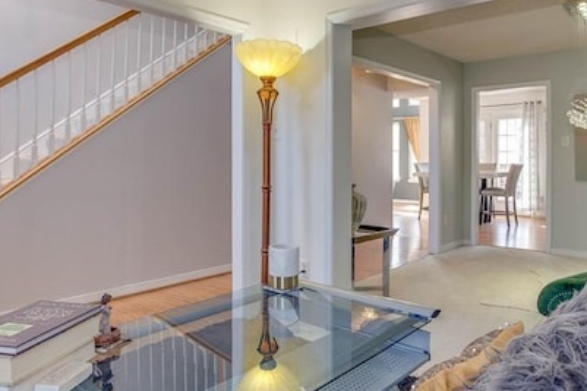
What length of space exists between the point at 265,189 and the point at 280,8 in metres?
1.32

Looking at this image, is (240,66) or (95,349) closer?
(95,349)

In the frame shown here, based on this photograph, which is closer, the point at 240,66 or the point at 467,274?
the point at 240,66

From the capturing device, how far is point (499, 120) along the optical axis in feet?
30.1

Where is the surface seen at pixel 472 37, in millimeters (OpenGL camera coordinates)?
(1876, 1658, -4567)

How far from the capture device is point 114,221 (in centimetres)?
404

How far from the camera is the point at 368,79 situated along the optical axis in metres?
6.21

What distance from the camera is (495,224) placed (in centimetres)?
756

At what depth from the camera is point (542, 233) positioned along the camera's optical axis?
664 centimetres

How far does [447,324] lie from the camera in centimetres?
319

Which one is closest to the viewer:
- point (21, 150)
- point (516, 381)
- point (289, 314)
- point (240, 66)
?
point (516, 381)

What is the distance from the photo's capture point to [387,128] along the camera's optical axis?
664 centimetres

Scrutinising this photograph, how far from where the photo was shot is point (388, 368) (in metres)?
1.62

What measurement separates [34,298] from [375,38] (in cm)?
366

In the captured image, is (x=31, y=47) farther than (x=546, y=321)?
Yes

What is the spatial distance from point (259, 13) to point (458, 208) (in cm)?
390

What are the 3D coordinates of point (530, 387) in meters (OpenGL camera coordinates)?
(0.37, -0.30, -0.72)

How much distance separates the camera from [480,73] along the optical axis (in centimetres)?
575

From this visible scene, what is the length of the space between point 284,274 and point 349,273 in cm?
111

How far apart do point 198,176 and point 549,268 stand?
3701mm

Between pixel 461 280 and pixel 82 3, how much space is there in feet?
15.0

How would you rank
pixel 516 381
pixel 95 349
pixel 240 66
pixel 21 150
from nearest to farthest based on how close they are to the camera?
pixel 516 381
pixel 95 349
pixel 240 66
pixel 21 150

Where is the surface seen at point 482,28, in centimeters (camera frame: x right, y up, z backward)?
(184, 163, -423)
